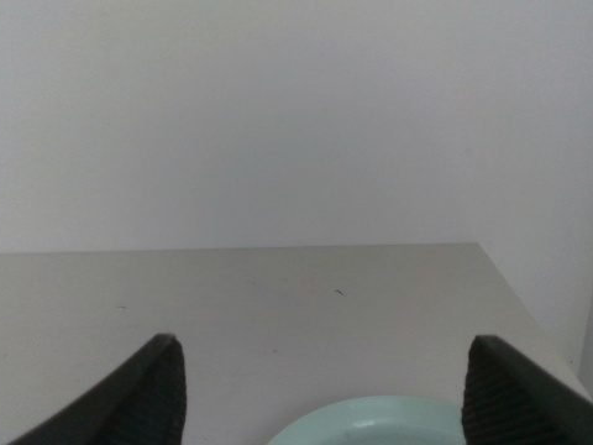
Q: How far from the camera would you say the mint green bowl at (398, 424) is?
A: 14.4 inches
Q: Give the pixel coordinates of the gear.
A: not found
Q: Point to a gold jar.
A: not in view
